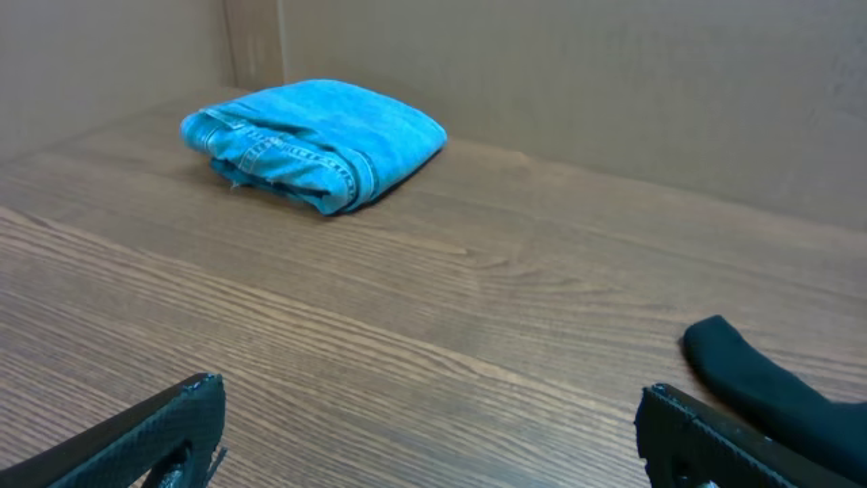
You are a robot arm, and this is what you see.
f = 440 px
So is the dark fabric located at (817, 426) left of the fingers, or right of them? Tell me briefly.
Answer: Horizontally, the dark fabric located at (817, 426) is offset from the gripper to the right.
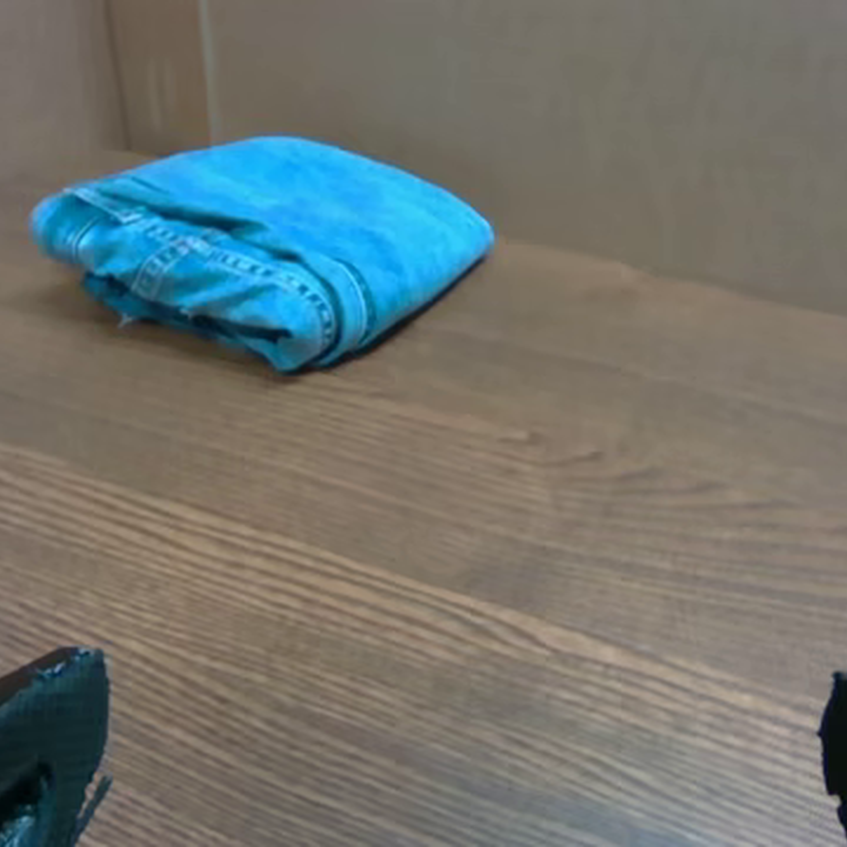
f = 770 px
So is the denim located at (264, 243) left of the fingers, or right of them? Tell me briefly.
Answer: Horizontally, the denim located at (264, 243) is offset from the gripper to the left.
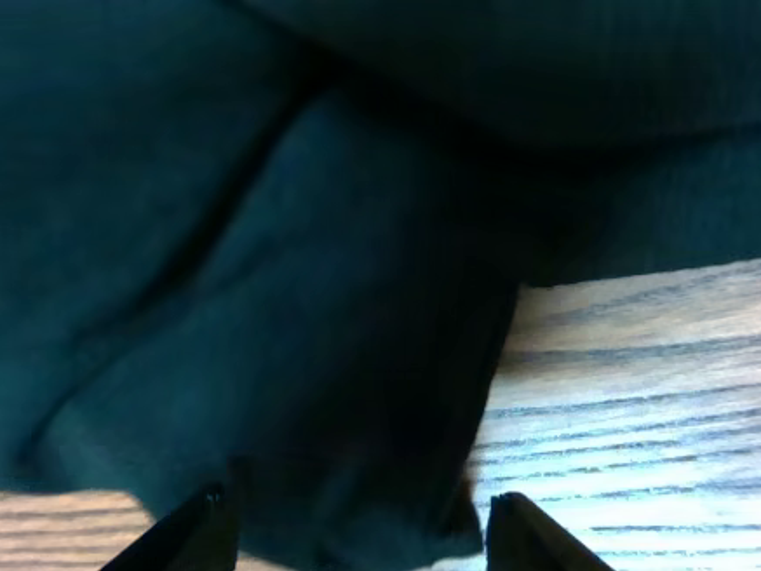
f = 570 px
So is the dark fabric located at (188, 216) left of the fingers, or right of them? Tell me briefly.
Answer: Horizontally, the dark fabric located at (188, 216) is offset from the gripper to the left.
